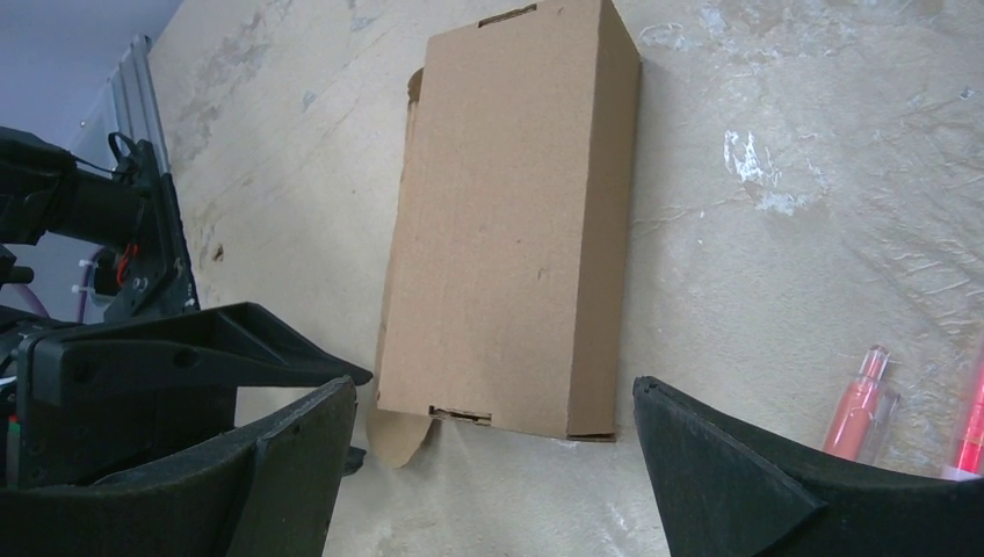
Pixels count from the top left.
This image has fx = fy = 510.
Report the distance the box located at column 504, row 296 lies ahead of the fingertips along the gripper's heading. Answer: 0.047 meters
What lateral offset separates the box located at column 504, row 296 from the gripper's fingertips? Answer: 0.003 meters to the right
